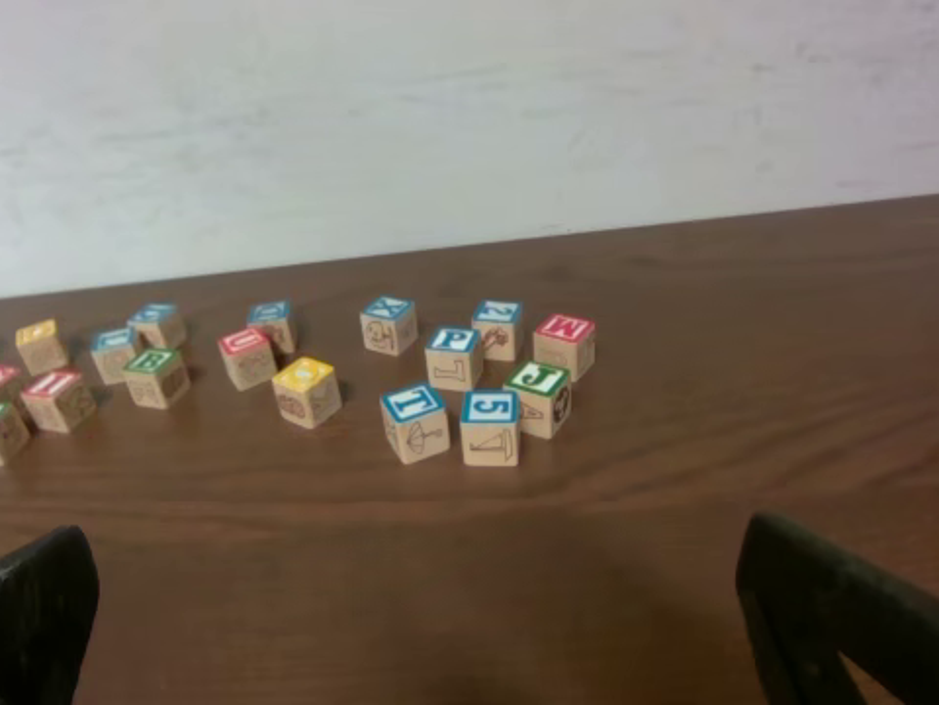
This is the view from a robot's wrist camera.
Query: How much reach is still needed along the approach axis to get level with the green block at pixel (538, 378)?
Result: 0.253 m
Query: The green block at pixel (538, 378), left or right of the fingertips, and how much?
Result: 0.075 m right
